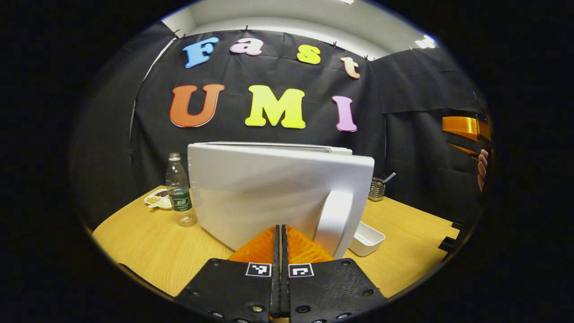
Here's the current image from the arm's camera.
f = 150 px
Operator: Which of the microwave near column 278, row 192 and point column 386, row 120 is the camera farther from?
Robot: Point column 386, row 120, by depth.
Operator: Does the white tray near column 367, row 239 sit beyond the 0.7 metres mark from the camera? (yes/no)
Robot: No
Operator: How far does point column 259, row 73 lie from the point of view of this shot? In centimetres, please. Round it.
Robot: 71 centimetres, roughly.
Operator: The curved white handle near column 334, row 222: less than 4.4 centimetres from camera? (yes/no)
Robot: No
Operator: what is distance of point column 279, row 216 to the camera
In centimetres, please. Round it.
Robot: The camera is 15 centimetres from point column 279, row 216.
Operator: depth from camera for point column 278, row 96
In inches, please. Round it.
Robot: About 30 inches.
